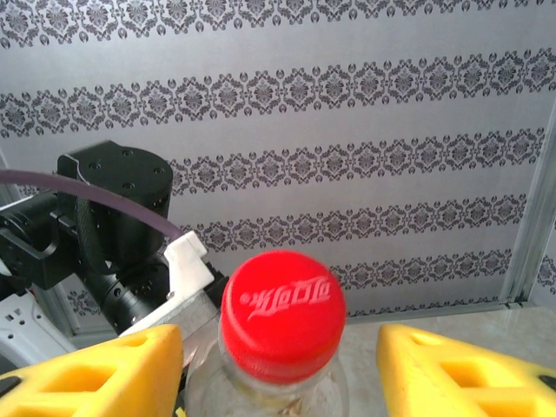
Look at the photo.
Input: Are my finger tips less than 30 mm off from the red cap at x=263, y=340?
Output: Yes.
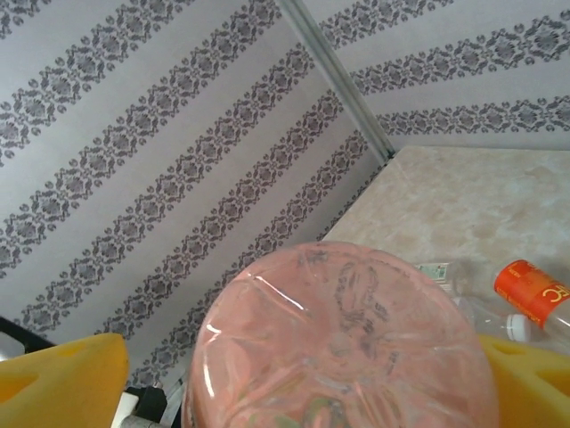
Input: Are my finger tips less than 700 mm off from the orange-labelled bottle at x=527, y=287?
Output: Yes.
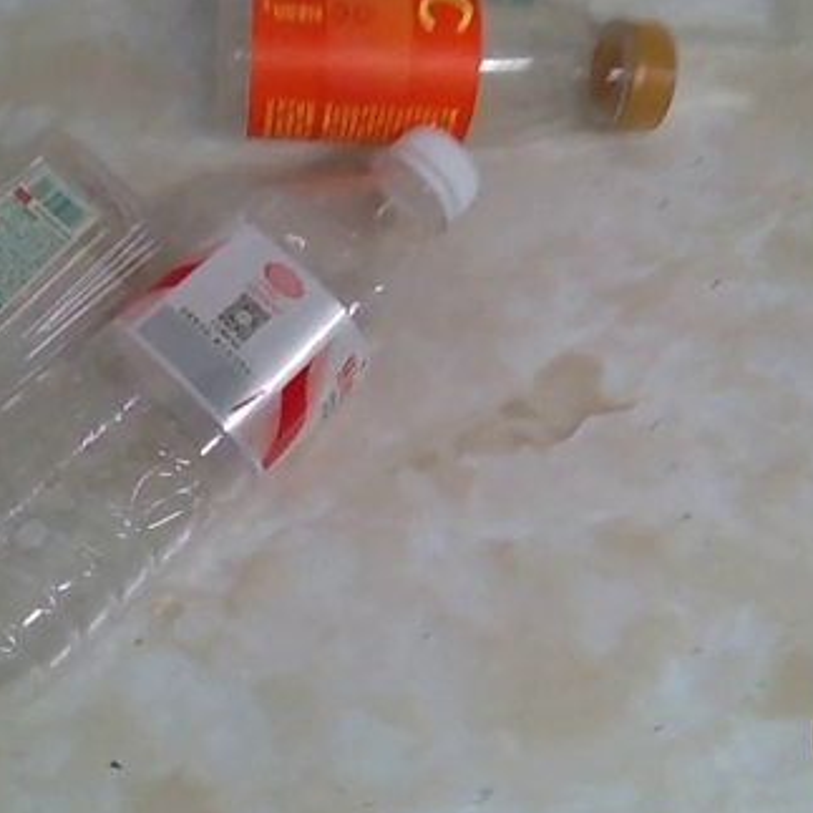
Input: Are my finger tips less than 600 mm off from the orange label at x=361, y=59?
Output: Yes.
